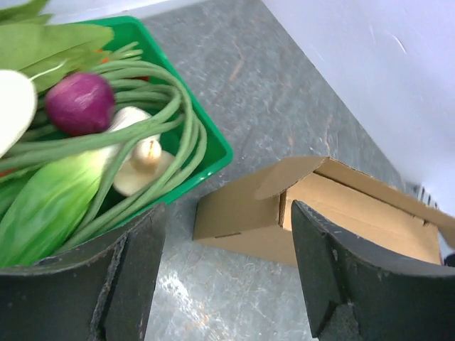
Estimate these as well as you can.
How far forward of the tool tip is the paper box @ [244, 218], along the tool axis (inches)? The paper box @ [244, 218]: 2.5 in.
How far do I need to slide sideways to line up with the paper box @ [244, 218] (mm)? I'd say 15 mm to the right.
